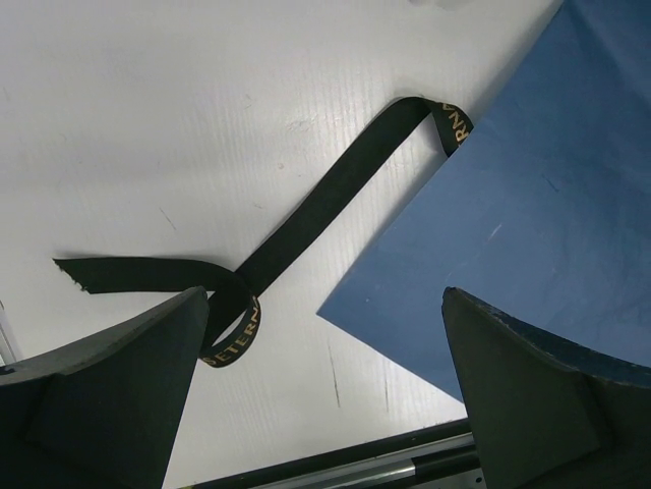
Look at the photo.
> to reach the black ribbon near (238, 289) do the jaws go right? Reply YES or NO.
NO.
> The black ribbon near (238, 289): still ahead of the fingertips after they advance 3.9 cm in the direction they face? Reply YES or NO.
YES.
